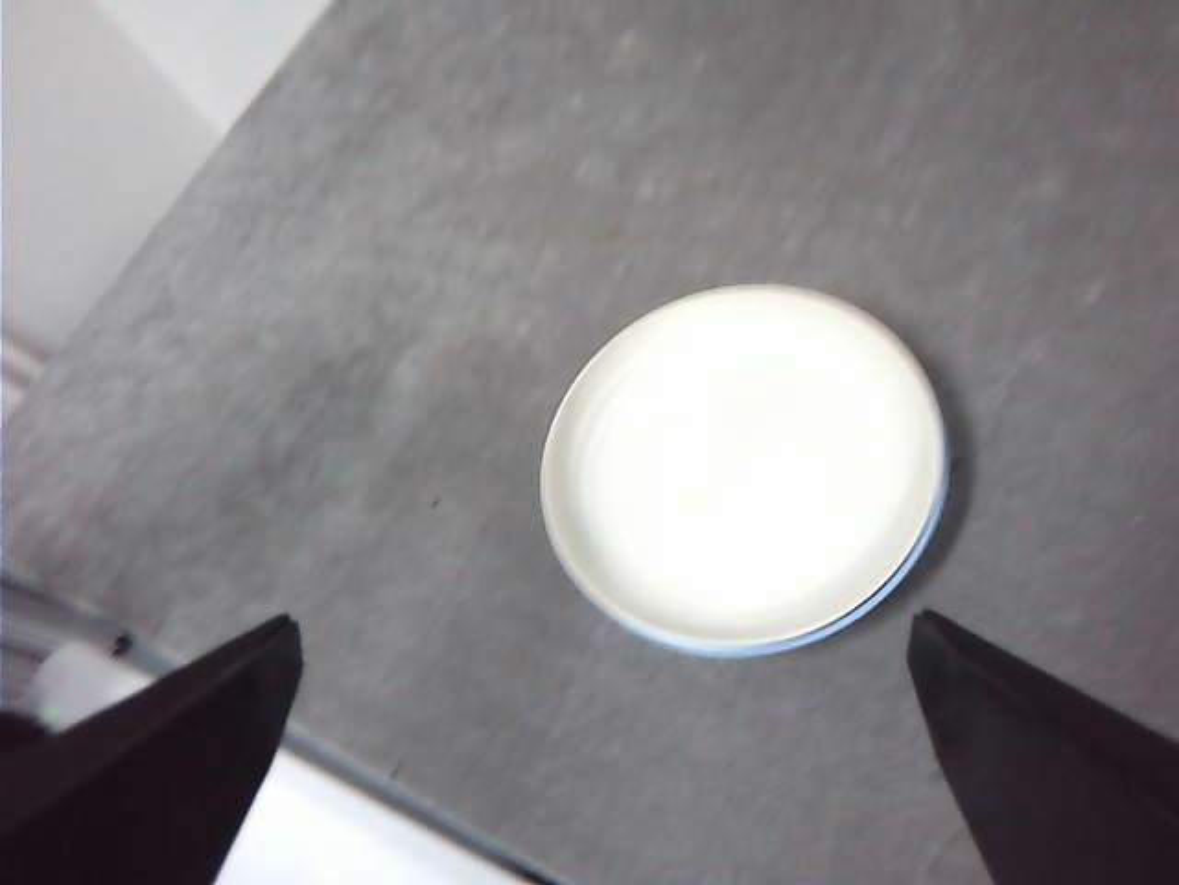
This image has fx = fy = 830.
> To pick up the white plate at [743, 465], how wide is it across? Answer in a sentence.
Measured across, the white plate at [743, 465] comes to 21.0 centimetres.
